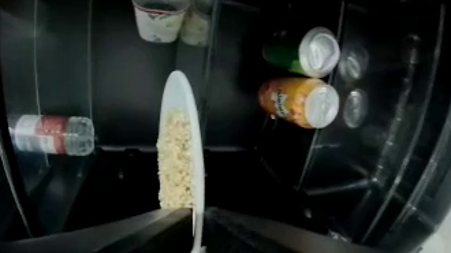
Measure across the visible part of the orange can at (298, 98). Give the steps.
True span ≈ 6.8 cm
Edges: (296, 125), (300, 77)
Span in pixels = √((300 − 296)² + (125 − 77)²) = 48 px
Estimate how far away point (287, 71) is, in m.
0.316
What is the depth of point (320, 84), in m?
0.262
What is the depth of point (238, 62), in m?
0.372
